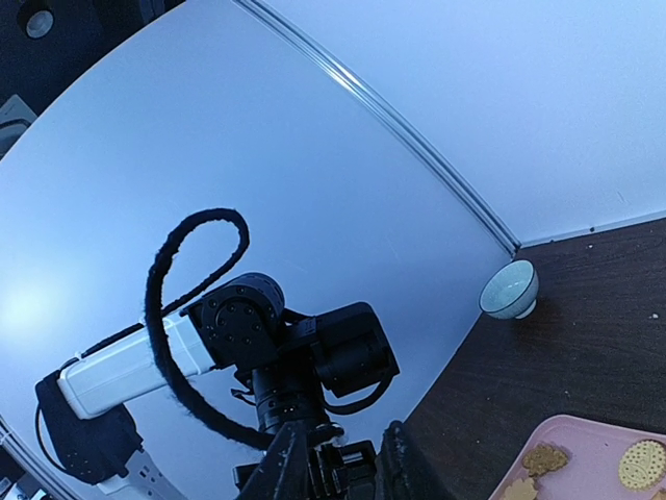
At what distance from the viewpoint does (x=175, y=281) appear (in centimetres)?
55.7

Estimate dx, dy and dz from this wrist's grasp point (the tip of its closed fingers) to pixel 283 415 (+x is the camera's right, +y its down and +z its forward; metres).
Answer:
(-0.043, 0.073, 0.155)

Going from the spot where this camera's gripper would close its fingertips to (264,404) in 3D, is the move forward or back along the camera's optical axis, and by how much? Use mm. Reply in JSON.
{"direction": "forward", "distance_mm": 165}

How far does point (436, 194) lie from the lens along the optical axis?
71.5 centimetres

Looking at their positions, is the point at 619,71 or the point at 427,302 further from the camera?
the point at 427,302

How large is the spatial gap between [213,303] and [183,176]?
0.416 meters

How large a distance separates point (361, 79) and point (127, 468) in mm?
761

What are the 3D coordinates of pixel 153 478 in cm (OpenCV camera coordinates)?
(-20.4, 25.5, 29.6)

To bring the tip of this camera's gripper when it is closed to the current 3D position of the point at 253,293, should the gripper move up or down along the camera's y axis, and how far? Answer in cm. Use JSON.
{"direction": "up", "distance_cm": 2.1}

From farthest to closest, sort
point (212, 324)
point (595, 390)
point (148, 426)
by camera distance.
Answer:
point (148, 426)
point (595, 390)
point (212, 324)

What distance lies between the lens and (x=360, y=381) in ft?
0.881

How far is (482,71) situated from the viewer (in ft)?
1.553

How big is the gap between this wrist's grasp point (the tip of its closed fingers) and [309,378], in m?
0.194

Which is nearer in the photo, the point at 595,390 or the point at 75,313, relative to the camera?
the point at 595,390

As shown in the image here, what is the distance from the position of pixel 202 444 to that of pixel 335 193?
520mm

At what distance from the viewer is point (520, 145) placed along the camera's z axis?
0.529 metres

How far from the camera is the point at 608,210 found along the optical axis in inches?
18.55

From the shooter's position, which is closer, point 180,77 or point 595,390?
point 595,390

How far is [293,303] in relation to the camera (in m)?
0.607

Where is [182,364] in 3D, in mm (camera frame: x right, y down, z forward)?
(-124, 92, 253)

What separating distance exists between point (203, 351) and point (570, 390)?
403 millimetres

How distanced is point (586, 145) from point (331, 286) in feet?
1.605

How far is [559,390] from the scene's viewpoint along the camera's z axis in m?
0.352

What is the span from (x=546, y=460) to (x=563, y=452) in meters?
0.020

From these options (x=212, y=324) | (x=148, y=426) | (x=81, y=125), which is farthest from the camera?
(x=81, y=125)

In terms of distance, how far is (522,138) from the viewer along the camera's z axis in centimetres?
51.4

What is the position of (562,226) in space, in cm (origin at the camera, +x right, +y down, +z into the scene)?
(42.9, -4.1, 58.2)
